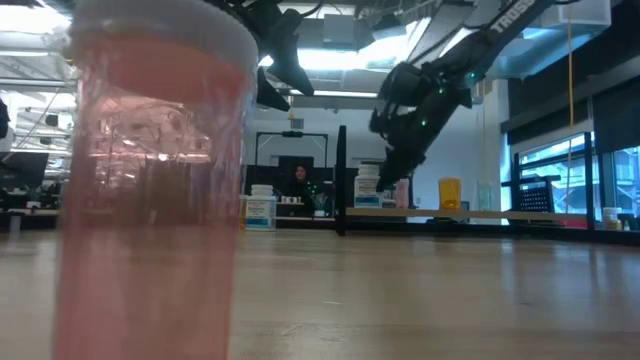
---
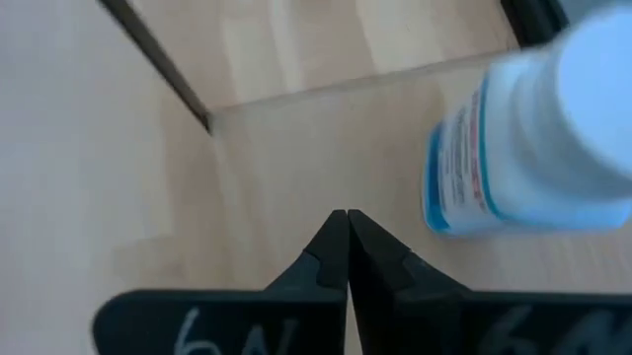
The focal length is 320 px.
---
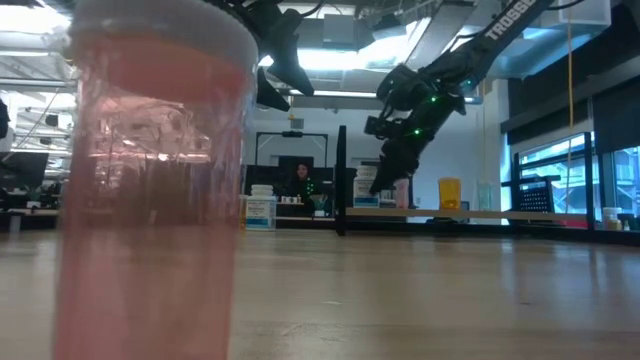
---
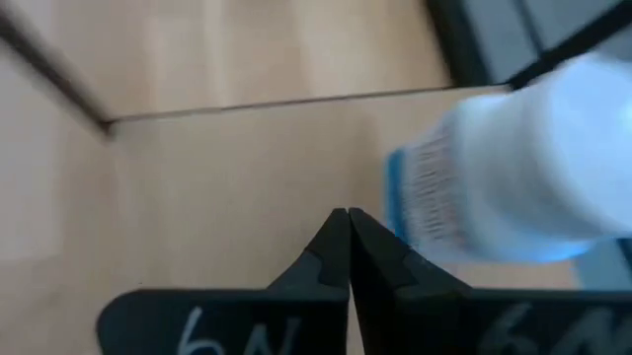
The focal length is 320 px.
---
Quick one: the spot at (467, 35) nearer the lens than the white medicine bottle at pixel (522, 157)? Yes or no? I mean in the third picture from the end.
no

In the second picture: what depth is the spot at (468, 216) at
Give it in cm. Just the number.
10.4

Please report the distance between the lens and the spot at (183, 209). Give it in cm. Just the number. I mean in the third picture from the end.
18.5

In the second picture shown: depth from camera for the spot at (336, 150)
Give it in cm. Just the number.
14.8

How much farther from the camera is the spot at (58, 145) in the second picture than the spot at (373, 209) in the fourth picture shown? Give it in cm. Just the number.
5.4

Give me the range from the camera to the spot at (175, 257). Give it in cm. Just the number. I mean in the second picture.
17.8

